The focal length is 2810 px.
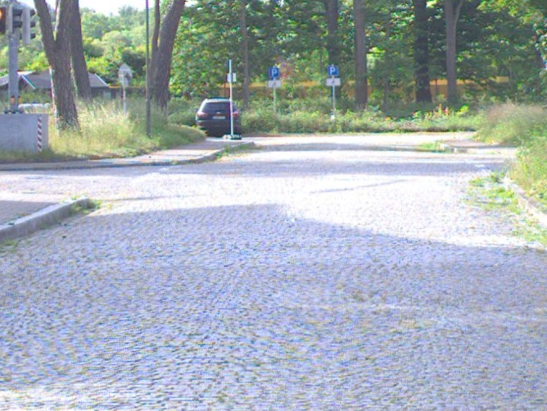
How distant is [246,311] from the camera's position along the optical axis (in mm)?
19044

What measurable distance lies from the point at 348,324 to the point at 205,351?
74.8 inches

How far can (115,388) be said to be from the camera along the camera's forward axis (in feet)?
46.9

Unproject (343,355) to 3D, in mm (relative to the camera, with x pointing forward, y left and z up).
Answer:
(15979, -397, -844)

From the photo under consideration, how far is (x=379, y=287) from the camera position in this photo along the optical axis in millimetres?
20760

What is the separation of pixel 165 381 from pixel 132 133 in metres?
54.9

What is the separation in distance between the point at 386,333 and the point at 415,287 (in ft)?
12.0

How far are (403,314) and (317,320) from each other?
66cm

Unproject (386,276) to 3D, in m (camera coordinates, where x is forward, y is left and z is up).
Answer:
(22.31, -0.90, -0.56)

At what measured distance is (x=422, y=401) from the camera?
13.7 m

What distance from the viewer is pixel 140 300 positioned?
20.2 m

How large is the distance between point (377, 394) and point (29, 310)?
20.9 ft

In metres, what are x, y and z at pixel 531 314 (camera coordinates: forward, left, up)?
(18.74, -1.72, -0.73)

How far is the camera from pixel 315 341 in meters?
16.6

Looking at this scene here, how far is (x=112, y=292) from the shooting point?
2131cm

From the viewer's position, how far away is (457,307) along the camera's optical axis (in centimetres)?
1937

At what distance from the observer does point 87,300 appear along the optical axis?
20475 millimetres
